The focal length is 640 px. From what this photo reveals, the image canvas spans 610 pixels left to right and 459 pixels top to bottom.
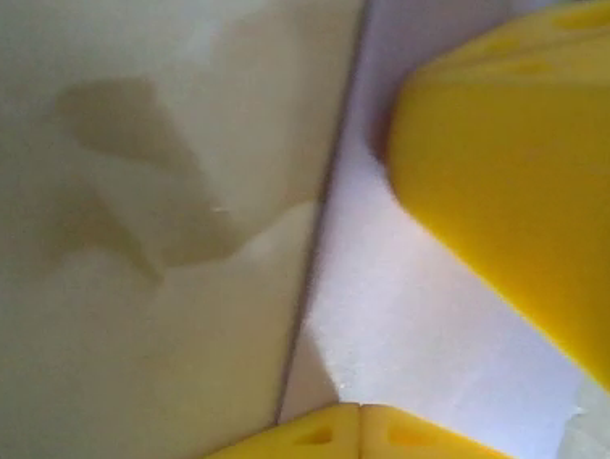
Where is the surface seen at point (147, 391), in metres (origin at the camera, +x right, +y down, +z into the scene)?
(-0.017, 0.017, 0.070)

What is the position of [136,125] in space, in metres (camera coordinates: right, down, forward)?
(-0.015, -0.010, 0.059)

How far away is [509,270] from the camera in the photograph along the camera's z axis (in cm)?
6.8

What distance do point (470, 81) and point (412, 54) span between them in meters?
0.015

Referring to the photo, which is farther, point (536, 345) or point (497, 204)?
point (536, 345)

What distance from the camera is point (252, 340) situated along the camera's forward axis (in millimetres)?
77

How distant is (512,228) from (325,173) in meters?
0.023

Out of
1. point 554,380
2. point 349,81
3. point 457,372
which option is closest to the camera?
point 349,81

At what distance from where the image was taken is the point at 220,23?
0.199ft

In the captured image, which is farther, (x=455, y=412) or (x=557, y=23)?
(x=455, y=412)

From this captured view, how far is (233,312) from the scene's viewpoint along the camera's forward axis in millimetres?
74

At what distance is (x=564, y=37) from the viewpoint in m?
0.075

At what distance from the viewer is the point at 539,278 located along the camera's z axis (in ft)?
0.213

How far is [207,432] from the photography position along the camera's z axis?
0.077 meters

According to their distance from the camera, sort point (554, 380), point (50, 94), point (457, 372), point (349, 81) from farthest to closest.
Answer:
1. point (554, 380)
2. point (457, 372)
3. point (349, 81)
4. point (50, 94)

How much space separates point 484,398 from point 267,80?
0.085 m

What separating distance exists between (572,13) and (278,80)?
0.046 m

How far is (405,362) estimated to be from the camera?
10.1cm

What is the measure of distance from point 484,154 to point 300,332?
0.033m

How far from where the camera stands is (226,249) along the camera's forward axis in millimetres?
70

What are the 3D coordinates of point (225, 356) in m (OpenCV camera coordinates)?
(-0.009, 0.015, 0.075)

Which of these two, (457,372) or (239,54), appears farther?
(457,372)

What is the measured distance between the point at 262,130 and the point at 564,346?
0.129ft
